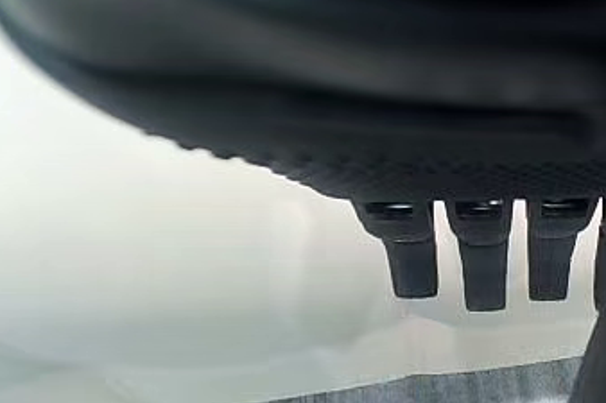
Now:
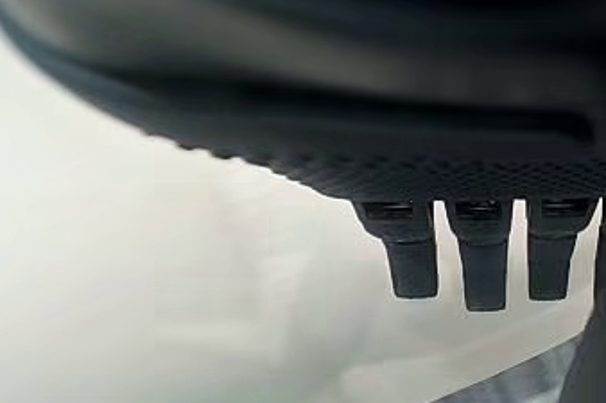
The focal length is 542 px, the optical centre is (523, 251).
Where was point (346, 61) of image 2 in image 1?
on the gripper
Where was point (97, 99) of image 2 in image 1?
on the gripper
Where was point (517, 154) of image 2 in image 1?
on the gripper
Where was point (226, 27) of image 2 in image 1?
on the gripper
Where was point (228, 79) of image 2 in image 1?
on the gripper
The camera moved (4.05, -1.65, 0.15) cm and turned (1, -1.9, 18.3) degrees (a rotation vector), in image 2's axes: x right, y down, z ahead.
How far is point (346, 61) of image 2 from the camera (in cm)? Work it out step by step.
Same point in image 1: it moves with the camera, so can't triangulate
Depth ≈ 6.1 cm
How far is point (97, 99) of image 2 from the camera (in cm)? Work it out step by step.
Same point in image 1: it moves with the camera, so can't triangulate
Depth ≈ 6.7 cm
